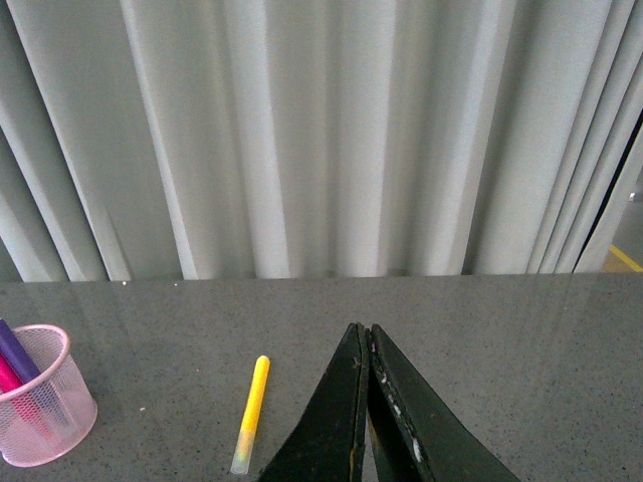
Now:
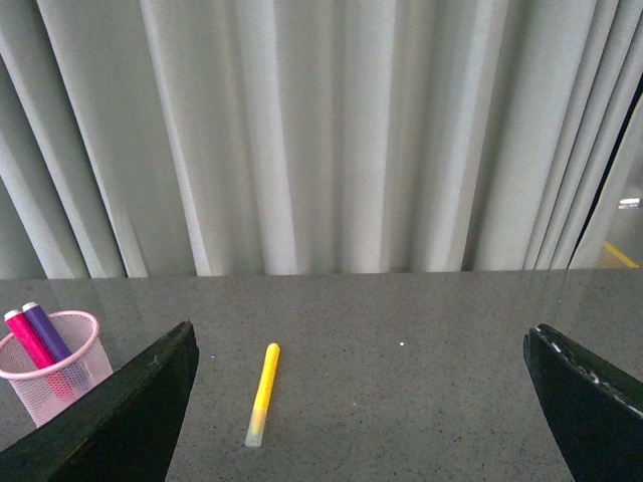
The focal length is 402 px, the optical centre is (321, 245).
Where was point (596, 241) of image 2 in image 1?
[602, 244]
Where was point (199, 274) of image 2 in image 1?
[185, 277]
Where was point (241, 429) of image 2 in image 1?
[227, 453]
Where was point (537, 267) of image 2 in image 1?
[541, 270]
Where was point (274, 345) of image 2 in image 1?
[264, 358]
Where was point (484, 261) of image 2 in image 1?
[486, 264]
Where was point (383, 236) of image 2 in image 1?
[380, 238]
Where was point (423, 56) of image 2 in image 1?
[425, 47]
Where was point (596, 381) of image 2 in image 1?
on the gripper
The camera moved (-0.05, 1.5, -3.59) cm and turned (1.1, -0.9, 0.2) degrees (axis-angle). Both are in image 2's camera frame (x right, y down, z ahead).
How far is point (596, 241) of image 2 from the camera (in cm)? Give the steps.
Same point in image 1: (602, 244)
Lens distortion: small
With the camera's turn undone = (602, 244) rotated by (-1.1, 0.9, -0.2) degrees = (612, 251)
Shift in x = 612 - 596 = 16 px
Pixels from centre = 612 - 321 = 291 px
Depth = (focal length * move right - pixels from centre * move ahead) / shift = (402 * (-0.05) - 291 * (-3.59)) / 16 = (-20.1 - (-1044.69)) / 16 = 1024.59 / 16 = 64.0 cm
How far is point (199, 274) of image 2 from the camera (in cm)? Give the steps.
Same point in image 1: (185, 277)
Lens distortion: small
With the camera's turn undone = (185, 277) rotated by (-1.1, 0.9, -0.2) degrees = (192, 285)
Shift in y = 285 - 274 = 11 px
Pixels from centre = 285 - 245 = 40 px
Depth = (focal length * move down - pixels from centre * move ahead) / shift = (402 * 1.5 - 40 * (-3.59)) / 11 = (603 - (-143.6)) / 11 = 746.6 / 11 = 67.9 cm
